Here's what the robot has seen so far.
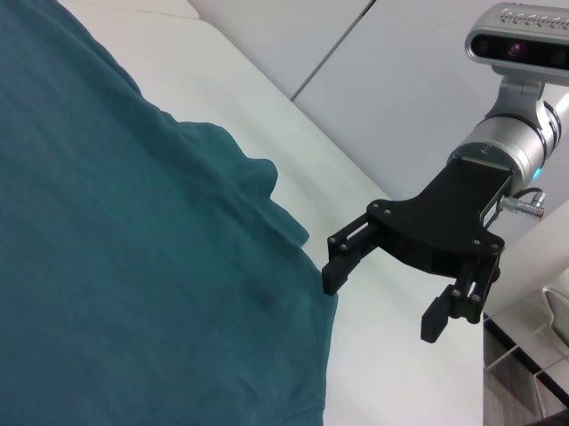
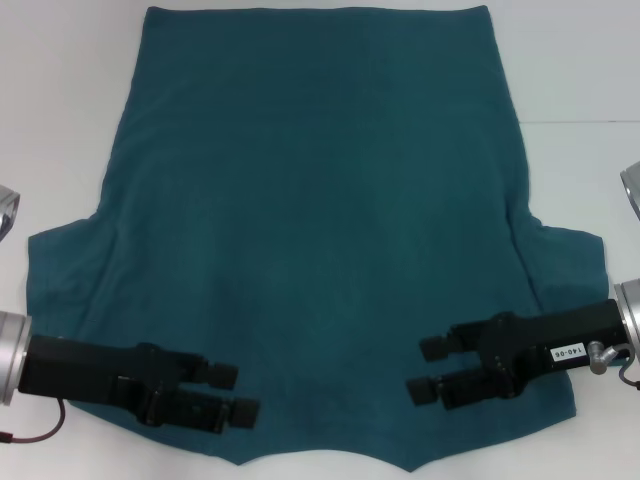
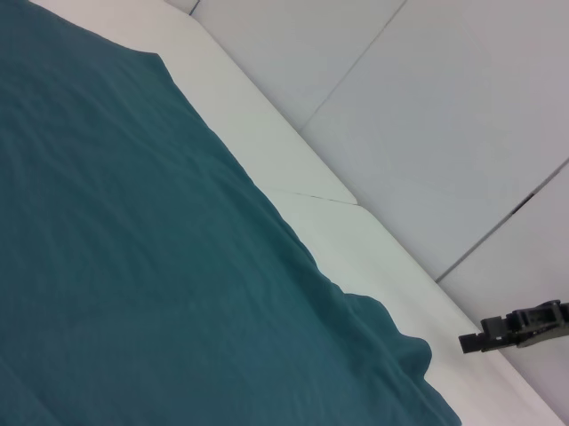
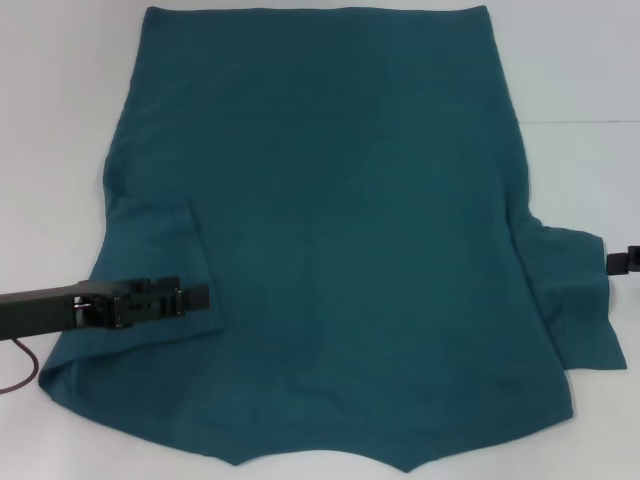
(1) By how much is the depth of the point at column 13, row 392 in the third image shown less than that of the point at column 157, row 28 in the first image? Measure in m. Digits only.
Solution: 0.411
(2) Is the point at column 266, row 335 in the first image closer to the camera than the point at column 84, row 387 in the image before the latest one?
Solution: No.
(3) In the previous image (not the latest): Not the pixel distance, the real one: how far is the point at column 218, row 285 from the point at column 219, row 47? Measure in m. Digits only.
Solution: 0.769
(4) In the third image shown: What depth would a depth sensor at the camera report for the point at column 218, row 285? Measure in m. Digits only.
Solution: 0.439
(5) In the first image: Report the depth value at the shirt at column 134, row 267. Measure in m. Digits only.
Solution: 0.345
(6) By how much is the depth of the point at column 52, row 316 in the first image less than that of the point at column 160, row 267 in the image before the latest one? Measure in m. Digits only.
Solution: 0.124
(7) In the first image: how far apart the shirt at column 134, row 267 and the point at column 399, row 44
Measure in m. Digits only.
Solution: 0.546
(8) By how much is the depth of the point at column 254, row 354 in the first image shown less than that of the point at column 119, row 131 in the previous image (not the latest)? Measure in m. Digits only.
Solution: 0.166
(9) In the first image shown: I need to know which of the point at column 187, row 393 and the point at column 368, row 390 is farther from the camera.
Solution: point at column 368, row 390
